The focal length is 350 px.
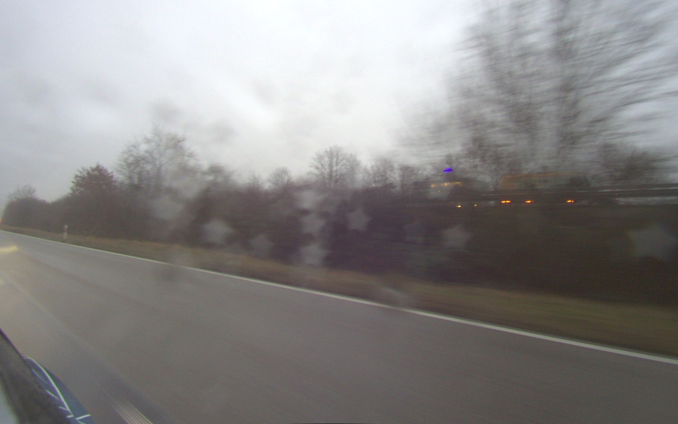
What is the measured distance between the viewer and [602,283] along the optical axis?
7679 mm

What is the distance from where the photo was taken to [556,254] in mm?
8352

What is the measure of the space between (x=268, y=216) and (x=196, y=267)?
4924 mm

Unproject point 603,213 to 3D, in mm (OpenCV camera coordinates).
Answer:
(7376, 78, 9627)

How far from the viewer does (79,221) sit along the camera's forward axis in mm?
33994

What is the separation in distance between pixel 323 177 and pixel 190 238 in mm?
7504

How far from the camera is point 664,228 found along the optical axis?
755 centimetres

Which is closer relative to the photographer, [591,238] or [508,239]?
[591,238]

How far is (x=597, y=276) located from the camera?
7.67 metres

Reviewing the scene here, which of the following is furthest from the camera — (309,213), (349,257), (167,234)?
(167,234)

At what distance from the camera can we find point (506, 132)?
33.8 ft

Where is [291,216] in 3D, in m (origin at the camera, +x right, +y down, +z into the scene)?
(-1.74, 0.22, 14.40)

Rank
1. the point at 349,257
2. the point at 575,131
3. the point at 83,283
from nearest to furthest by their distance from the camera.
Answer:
the point at 83,283 < the point at 575,131 < the point at 349,257

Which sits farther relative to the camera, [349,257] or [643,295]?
[349,257]

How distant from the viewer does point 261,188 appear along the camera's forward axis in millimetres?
18795

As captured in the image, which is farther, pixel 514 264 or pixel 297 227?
pixel 297 227

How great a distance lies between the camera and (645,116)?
8723 mm

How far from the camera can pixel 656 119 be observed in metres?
11.3

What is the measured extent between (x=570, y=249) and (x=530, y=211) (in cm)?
175

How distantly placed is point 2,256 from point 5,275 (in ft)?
22.4

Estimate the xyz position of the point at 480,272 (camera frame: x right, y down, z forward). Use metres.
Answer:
(3.99, 1.63, 9.57)

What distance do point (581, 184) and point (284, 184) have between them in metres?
14.5

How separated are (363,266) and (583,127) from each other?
301 inches
